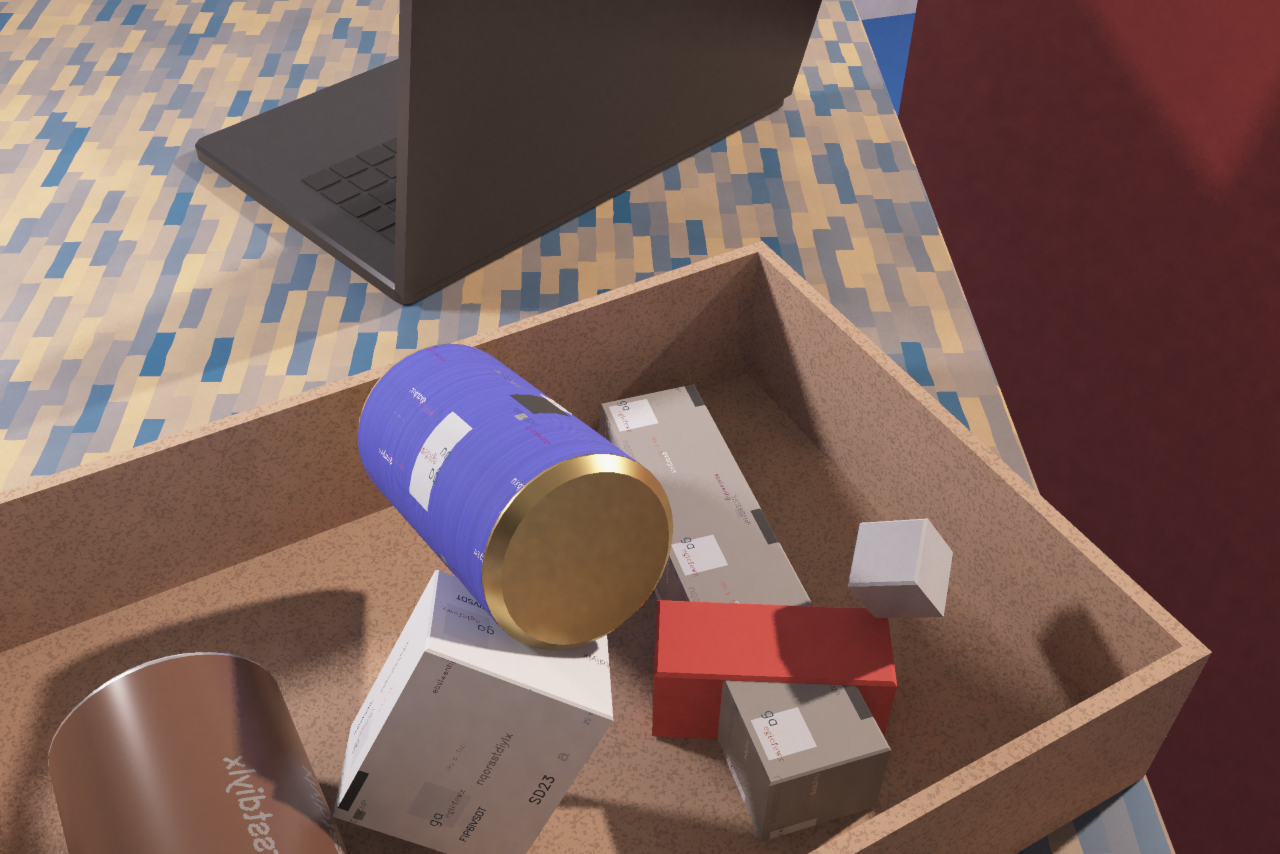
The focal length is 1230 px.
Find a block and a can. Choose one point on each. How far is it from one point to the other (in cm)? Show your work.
Block: at (762, 655), depth ≈ 42.9 cm
Can: at (516, 495), depth ≈ 35.7 cm
Gap in the image plane ≈ 9.9 cm
Depth gap = 42.9 - 35.7 = 7.2 cm
Total distance = sqrt(gap in the image plane^2 + depth gap^2) = sqrt(9.9^2 + 7.2^2) = 12.2 cm
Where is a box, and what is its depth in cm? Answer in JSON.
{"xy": [738, 558], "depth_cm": 46.3}
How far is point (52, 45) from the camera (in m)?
0.851
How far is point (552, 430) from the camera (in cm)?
38.2
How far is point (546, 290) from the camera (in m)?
0.651
